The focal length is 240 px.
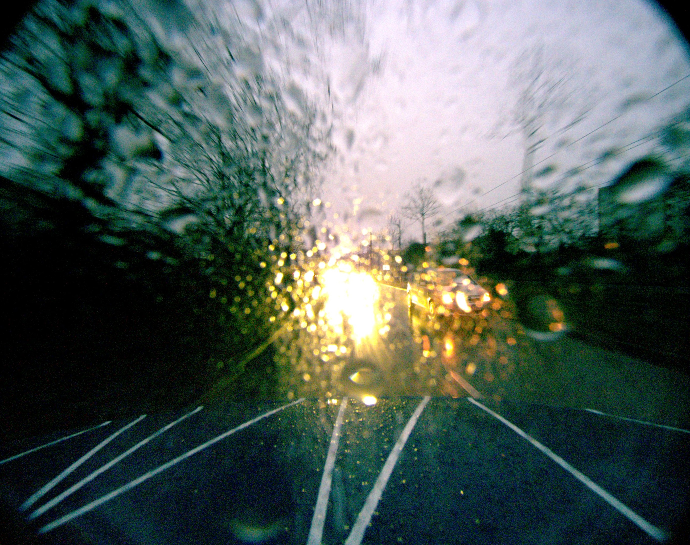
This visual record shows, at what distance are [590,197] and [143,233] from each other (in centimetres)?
4644

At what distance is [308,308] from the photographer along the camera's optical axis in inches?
451

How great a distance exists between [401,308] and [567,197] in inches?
1438

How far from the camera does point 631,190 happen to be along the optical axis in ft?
218

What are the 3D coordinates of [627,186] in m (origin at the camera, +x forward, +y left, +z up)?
(66.91, -77.62, 24.54)

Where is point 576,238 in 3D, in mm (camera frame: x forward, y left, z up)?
(32227, -30567, 4899)

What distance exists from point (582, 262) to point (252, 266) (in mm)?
35557

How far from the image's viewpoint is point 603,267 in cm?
2476

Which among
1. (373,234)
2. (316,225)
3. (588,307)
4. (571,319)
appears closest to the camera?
(571,319)

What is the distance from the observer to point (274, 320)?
7523 millimetres

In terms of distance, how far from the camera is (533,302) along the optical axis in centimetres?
1050

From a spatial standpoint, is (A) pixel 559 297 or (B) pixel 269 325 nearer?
(B) pixel 269 325

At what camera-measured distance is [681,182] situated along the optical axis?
18.0 meters

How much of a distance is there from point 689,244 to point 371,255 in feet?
110

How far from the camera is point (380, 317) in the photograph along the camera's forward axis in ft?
28.5

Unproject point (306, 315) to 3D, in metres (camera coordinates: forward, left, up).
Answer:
(9.72, 1.58, -1.63)

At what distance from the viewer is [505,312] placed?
798cm

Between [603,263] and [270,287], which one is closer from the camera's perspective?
[270,287]

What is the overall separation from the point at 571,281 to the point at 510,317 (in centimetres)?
2440

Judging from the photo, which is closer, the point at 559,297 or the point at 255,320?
the point at 255,320

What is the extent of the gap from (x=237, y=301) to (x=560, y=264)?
37.8 meters

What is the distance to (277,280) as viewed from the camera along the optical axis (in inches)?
647

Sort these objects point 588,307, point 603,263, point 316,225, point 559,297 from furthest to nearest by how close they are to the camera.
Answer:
point 603,263 → point 316,225 → point 559,297 → point 588,307
